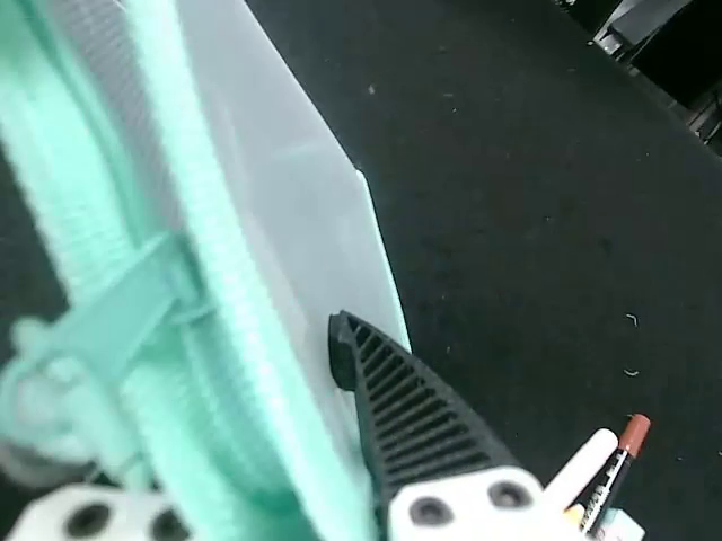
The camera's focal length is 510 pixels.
Tell me the distance from the viewpoint to the surface at (578, 435). Use centimetres. Roughly is fine.
Answer:
~27 cm.
Tell me the distance from the viewpoint to the pens at (600, 460). Use centimetres. Roughly is fine.
Answer:
~26 cm.
Tell me the distance from the viewpoint to the surface at (433, 225). Use centimetres. Roughly is fine.
Answer:
~31 cm.
Tell me the distance from the viewpoint to the surface at (669, 371). Use centimetres. Roughly is fine.
Answer:
~30 cm.
Tell me the distance from the viewpoint to the surface at (657, 523). Use centimetres. Roughly is fine.
Answer:
~26 cm.
Tell me the distance from the viewpoint to the surface at (643, 295). Use centimetres. Roughly is fine.
Answer:
~31 cm.
Estimate the true distance between the surface at (643, 295) and the pens at (600, 460). Use centimetres. Roughly is fine.
Answer:
~11 cm.
